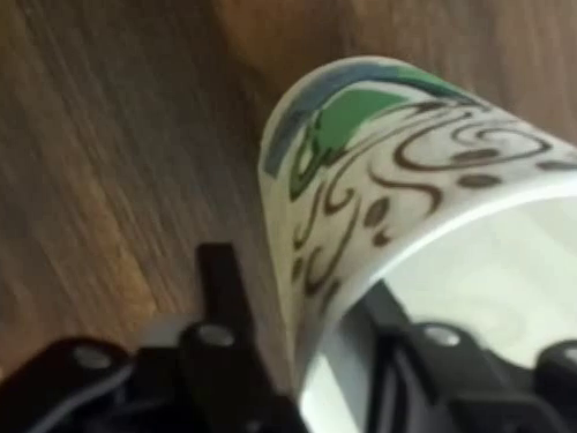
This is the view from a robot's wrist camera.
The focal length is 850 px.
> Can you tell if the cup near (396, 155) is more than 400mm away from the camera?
No
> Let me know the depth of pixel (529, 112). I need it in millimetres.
~273mm
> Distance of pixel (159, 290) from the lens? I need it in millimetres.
~271mm
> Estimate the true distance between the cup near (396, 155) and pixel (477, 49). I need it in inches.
~4in
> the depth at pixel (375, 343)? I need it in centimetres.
~14cm
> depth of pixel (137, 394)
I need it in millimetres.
~119mm
